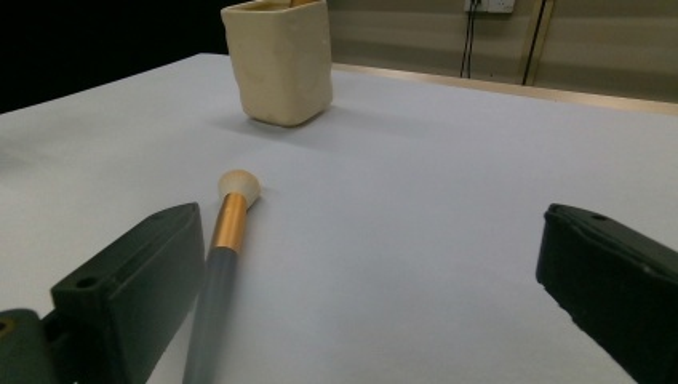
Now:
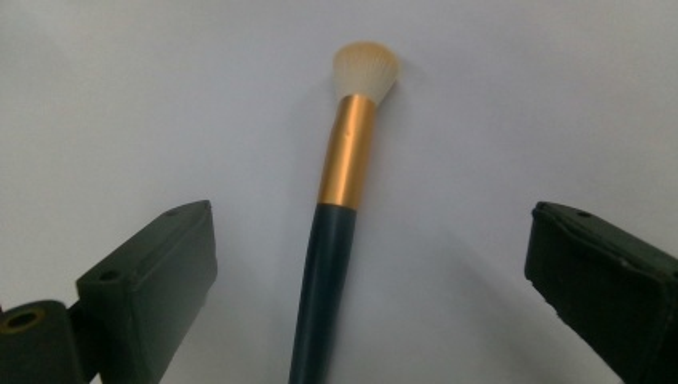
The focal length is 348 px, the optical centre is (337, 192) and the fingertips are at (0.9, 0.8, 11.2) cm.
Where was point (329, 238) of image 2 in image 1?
[222, 267]
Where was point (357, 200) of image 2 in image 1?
[239, 252]
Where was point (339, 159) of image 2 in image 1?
[226, 223]
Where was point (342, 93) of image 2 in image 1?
[225, 195]
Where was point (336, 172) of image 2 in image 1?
[225, 227]
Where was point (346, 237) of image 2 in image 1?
[234, 267]
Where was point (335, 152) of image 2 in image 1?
[222, 218]
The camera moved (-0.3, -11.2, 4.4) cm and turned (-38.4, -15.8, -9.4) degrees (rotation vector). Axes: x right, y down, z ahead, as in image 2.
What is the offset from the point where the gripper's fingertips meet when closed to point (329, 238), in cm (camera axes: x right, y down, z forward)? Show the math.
In image 1: (222, 267)
Lens distortion: small
Corrected for the turn = (222, 267) rotated by (38.4, 15.8, 9.4) degrees = (328, 9)
Disparity in y = 9 - 238 = -229 px
Pixels from centre = 9 - 192 = -183 px
Depth = (focal length × move down - pixels from centre × move ahead) / disparity = (348 × (-11.2) - (-183) × 4.4) / (-229) = (-3897.6 - (-805.2)) / (-229) = -3092.4 / (-229) = 13.5 cm
Right of the camera = (x - centre x) × depth / focal length = (329 - 337) × 13.5 / 348 = -0.3 cm
Down from the camera = (y - centre y) × depth / focal length = (238 - 192) × 13.5 / 348 = 1.8 cm
Offset = (right, down, depth) - fingertips = (-0.3, 1.8, 13.5) - (0.9, 0.8, 11.2) = (-1.2, 1.0, 2.3) cm
Between the fingers? no
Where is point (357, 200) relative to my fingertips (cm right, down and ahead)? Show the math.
In image 1: (239, 252)
Lens distortion: small
Corrected for the turn = (239, 252) rotated by (38.4, 15.8, 9.4) degrees = (347, -7)
Disparity in y = -7 - 200 = -207 px
Pixels from centre = -7 - 192 = -199 px
Depth = (focal length × move down - pixels from centre × move ahead) / disparity = (348 × (-11.2) - (-199) × 4.4) / (-207) = (-3897.6 - (-875.6)) / (-207) = -3022 / (-207) = 14.6 cm
Right of the camera = (x - centre x) × depth / focal length = (357 - 337) × 14.6 / 348 = 0.8 cm
Down from the camera = (y - centre y) × depth / focal length = (200 - 192) × 14.6 / 348 = 0.3 cm
Offset = (right, down, depth) - fingertips = (0.8, 0.3, 14.6) - (0.9, 0.8, 11.2) = (-0.1, -0.5, 3.4) cm
Between the fingers? no
